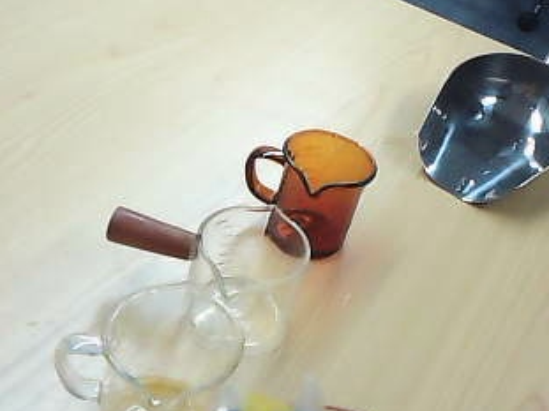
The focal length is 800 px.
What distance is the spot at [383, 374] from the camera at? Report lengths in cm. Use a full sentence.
The camera is separated from the spot at [383, 374] by 44.8 cm.
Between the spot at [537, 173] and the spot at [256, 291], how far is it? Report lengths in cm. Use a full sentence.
Going straight from the spot at [256, 291] to the spot at [537, 173] covers 24.9 cm.
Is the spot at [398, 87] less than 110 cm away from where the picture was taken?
yes
